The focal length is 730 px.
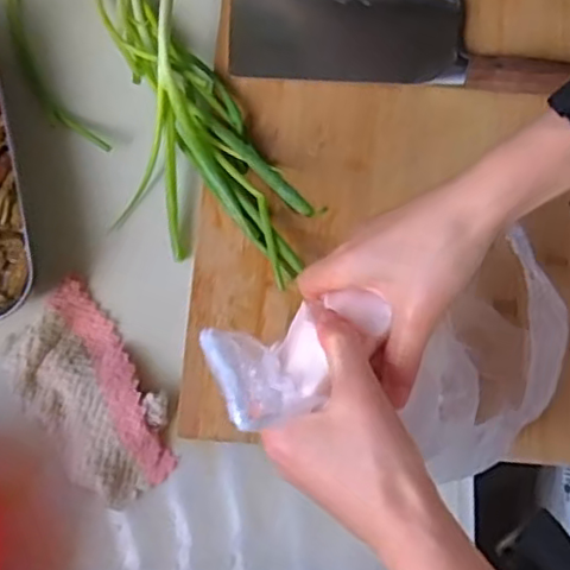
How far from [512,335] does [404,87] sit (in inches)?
8.18

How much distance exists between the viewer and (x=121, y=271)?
0.579m

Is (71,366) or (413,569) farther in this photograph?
(71,366)

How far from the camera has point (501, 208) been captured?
0.364 metres

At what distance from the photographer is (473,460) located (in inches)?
19.38

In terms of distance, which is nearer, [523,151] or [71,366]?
[523,151]

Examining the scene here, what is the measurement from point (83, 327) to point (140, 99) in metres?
0.187

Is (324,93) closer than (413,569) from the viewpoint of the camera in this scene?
No

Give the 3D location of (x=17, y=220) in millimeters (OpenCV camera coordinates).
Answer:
(-202, -51, 561)

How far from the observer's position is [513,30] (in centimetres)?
56.6

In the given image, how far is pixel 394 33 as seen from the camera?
569 millimetres

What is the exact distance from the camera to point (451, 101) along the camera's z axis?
1.823ft

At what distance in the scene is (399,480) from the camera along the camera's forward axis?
369 mm

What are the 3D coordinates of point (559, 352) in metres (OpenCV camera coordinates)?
(0.181, 0.043, 0.480)

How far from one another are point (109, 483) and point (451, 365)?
0.255 metres

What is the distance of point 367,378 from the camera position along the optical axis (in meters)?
0.383

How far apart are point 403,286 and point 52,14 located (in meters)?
0.413

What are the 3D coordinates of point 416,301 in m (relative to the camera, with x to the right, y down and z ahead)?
(0.070, 0.007, 0.385)

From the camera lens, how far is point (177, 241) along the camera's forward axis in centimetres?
56.6

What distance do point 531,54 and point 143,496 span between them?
45.3 centimetres

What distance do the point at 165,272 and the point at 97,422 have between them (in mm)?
120
